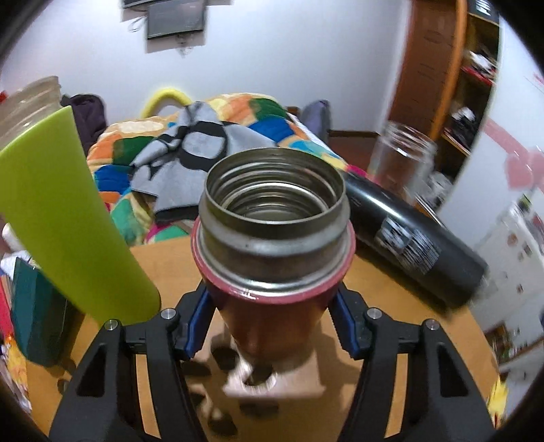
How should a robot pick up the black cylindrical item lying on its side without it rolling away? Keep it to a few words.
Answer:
Grip gently around its middle
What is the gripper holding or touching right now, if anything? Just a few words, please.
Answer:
A red cup or bottle with a metallic top
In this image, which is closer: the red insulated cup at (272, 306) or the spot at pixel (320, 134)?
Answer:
the red insulated cup at (272, 306)
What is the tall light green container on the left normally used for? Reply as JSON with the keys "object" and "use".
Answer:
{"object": "light green container", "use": "holding drinks"}
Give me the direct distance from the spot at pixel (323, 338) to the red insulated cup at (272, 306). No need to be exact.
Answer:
12 cm
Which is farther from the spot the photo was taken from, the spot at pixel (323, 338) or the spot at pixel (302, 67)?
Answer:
the spot at pixel (302, 67)
